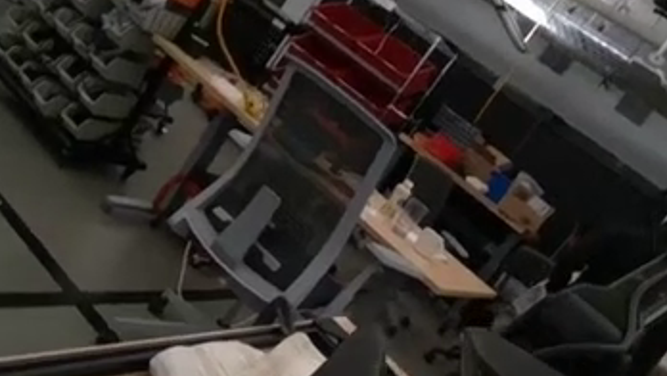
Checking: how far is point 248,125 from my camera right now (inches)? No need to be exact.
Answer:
104 in
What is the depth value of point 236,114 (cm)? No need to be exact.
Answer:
271 cm
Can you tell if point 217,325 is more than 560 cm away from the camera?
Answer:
no
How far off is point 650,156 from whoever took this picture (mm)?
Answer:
4679 mm
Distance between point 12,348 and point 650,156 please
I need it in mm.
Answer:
4473 mm
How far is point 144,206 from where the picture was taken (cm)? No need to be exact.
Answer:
330 cm
